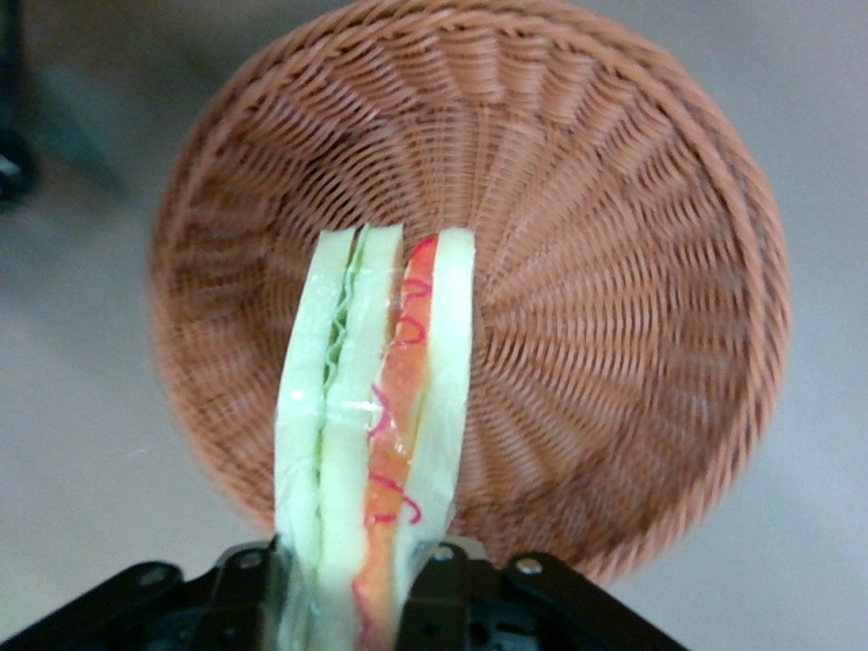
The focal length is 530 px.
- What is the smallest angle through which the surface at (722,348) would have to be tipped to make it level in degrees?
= 56
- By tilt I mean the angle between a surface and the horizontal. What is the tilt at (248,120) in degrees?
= 59
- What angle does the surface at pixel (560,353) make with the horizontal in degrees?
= 4
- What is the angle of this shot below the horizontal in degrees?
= 74
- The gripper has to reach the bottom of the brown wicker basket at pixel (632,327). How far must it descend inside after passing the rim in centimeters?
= 4.9
